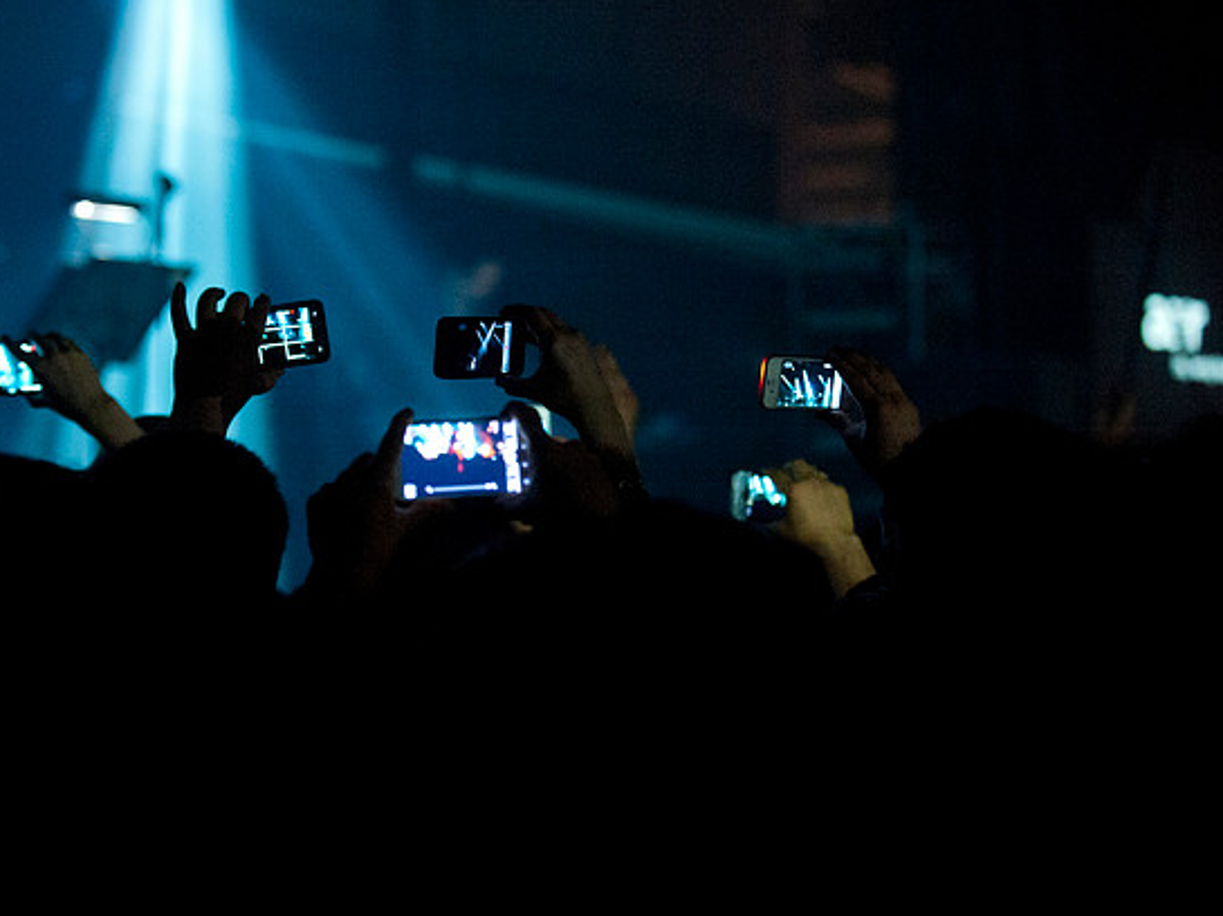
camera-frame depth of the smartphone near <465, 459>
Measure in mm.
1623 mm
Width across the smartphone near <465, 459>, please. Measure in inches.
2.8 in
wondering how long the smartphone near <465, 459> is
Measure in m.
0.125 m
